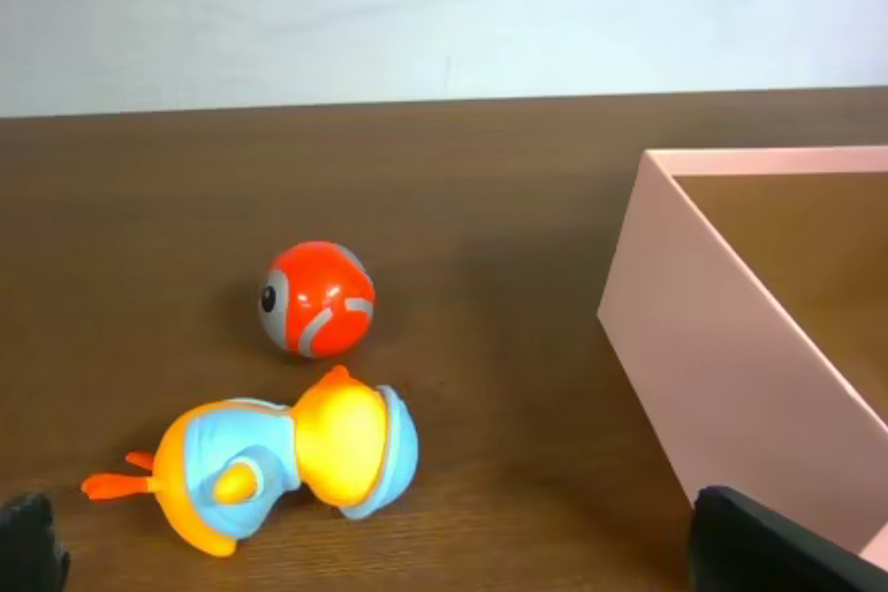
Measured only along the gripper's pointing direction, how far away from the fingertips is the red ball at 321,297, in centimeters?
20.7
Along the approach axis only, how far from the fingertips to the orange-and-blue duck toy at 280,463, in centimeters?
11.9
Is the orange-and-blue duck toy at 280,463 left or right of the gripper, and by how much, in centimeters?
left: 3.7
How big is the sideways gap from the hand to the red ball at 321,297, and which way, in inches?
left: 1.1
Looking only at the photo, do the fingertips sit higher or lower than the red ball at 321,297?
lower
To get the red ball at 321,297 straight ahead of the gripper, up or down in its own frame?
down
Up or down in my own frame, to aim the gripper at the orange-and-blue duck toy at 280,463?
down
